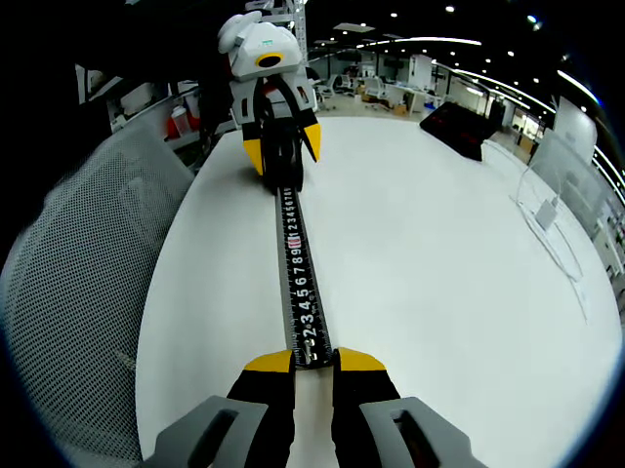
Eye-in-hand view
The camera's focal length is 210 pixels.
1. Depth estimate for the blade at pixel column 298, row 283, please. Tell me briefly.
Somewhere near 154 mm.
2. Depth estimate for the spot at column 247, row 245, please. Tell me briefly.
Somewhere near 188 mm.
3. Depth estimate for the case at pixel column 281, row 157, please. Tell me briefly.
Somewhere near 226 mm.
